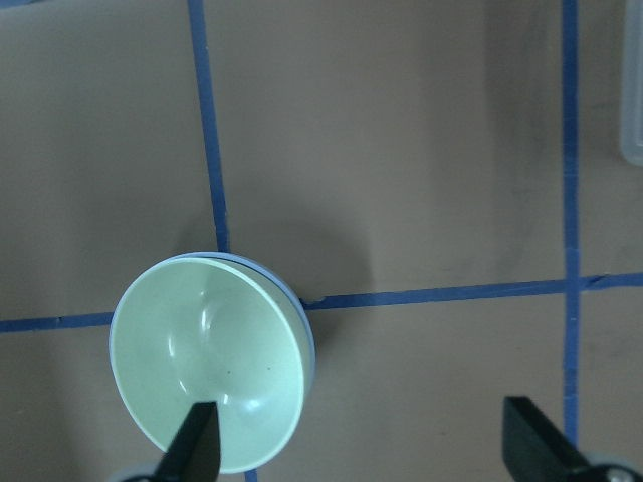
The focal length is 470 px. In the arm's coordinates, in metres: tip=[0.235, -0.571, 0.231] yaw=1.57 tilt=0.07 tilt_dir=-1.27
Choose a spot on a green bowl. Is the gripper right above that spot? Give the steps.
Green bowl: at (206, 328)
Going straight down, the gripper lands at: (357, 275)
Error right in the image ~ -0.120 m
Error up in the image ~ -0.037 m
Image right, in the arm's axes = (cos(yaw), sin(yaw)) = (cos(1.57), sin(1.57)) = (0.001, 1.000)
Image up, in the arm's axes = (-sin(yaw), cos(yaw)) = (-1.000, 0.001)
Move = error right * image right + error up * image up = -0.120 * (0.001, 1.000) + (-0.037) * (-1.000, 0.001) = (0.037, -0.120) m
Target = tip + move = (0.235, -0.571) + (0.037, -0.120) = (0.272, -0.691) m
Length of the move = sqrt(0.037**2 + (-0.120)**2) = 0.126 m
Lined up (within 0.02 m)? 0.126 >= 0.02, so no
